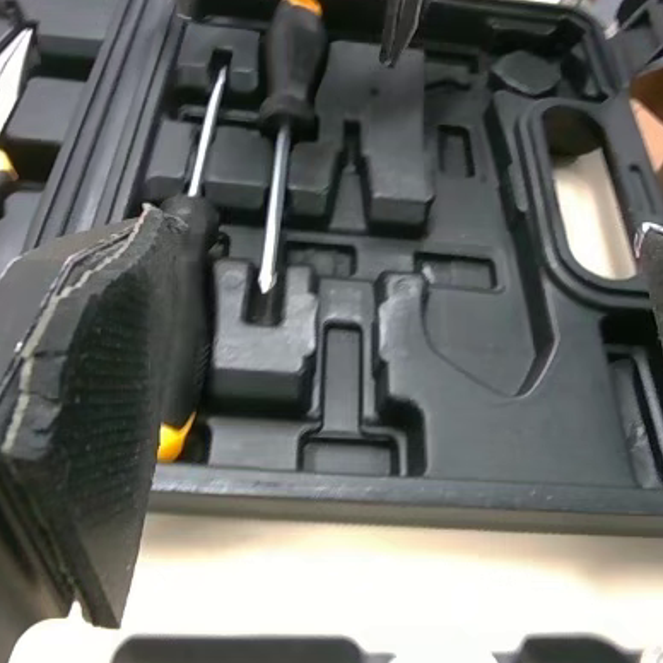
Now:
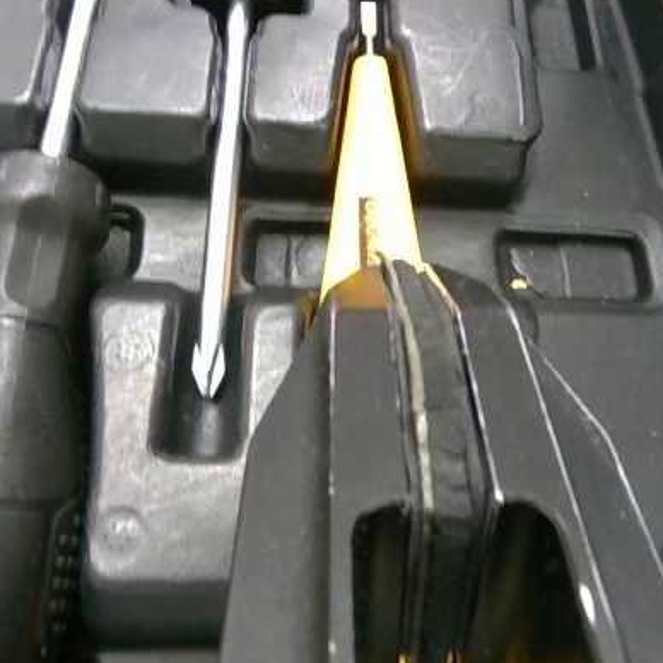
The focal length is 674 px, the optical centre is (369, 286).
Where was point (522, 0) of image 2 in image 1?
[436, 141]
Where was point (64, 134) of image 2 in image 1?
[197, 191]
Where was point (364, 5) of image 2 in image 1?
[347, 139]
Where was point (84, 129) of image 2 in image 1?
[207, 190]
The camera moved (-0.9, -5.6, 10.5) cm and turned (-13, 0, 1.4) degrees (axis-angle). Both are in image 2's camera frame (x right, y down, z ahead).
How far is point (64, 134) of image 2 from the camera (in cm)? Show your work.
Same point in image 1: (197, 191)
Lens distortion: small
Without the rotation = (197, 191) rotated by (13, 0, -1.4) degrees = (182, 32)
Disparity in x = 182 - 64 = 118 px
Pixels from centre = 182 - 369 = -187 px
Depth = (focal length * move right - pixels from centre * move ahead) / disparity = (674 * (-0.9) - (-187) * 10.5) / 118 = (-606.6 - (-1963.5)) / 118 = 1356.9 / 118 = 11.5 cm
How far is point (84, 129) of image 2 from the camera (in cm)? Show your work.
Same point in image 1: (207, 190)
Lens distortion: small
Without the rotation = (207, 190) rotated by (13, 0, -1.4) degrees = (193, 30)
Disparity in x = 193 - 84 = 109 px
Pixels from centre = 193 - 369 = -176 px
Depth = (focal length * move right - pixels from centre * move ahead) / disparity = (674 * (-0.9) - (-176) * 10.5) / 109 = (-606.6 - (-1848)) / 109 = 1241.4 / 109 = 11.4 cm
